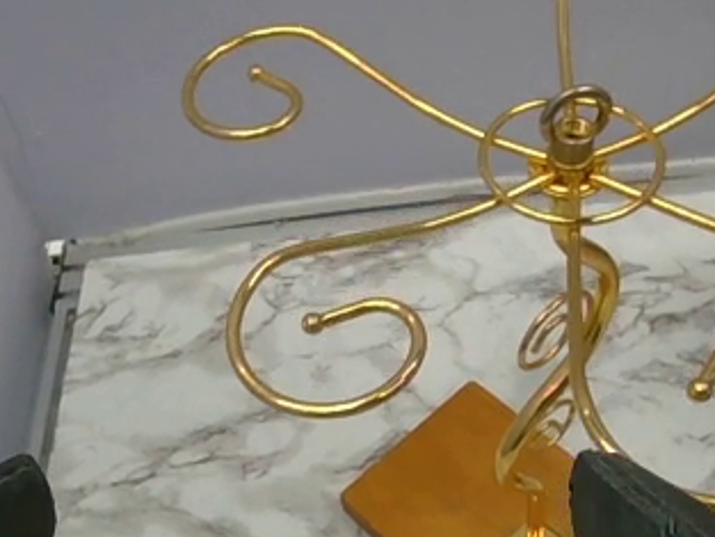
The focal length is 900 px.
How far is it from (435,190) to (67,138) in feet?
0.964

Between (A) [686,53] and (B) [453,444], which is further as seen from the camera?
(A) [686,53]

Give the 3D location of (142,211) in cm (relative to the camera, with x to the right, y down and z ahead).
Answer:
(-18.1, -4.7, 76.1)

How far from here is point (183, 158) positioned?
0.723 metres

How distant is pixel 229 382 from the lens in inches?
25.11

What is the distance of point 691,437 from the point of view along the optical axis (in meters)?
0.566

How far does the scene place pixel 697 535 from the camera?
100 millimetres

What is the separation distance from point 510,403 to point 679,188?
24.7 centimetres

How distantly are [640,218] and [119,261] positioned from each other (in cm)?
41.5

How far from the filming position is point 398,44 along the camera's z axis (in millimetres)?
659

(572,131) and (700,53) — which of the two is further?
(700,53)

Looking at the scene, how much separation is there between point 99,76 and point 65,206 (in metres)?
0.137

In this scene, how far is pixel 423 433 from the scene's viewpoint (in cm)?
56.8

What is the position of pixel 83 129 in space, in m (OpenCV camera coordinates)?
(-0.210, -0.105, 0.697)

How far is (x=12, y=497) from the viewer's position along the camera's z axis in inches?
5.01

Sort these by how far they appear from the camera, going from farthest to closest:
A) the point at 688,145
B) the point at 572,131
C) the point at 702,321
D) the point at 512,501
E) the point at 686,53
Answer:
the point at 688,145, the point at 686,53, the point at 702,321, the point at 512,501, the point at 572,131

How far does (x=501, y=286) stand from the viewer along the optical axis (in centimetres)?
66.9

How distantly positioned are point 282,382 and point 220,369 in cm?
4.9

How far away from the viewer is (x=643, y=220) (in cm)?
69.6

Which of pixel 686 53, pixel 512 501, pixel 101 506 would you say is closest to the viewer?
pixel 512 501

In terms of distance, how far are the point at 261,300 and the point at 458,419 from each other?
7.61 inches

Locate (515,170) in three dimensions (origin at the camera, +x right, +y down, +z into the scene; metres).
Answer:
(0.130, -0.079, 0.751)
